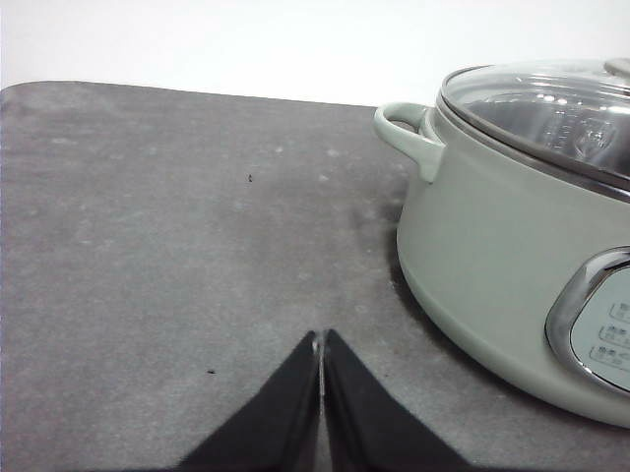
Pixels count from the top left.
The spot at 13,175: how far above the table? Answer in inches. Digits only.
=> 0.0
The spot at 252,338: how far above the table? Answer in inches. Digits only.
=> 0.0
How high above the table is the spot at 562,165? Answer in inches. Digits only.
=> 5.5
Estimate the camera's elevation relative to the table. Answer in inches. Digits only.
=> 8.3
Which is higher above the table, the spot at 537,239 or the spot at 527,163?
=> spot at 527,163
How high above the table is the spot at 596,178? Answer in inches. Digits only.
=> 5.6
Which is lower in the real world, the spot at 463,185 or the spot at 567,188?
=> spot at 463,185
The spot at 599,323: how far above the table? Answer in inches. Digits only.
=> 3.3
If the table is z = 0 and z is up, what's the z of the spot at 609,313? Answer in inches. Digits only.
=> 3.5
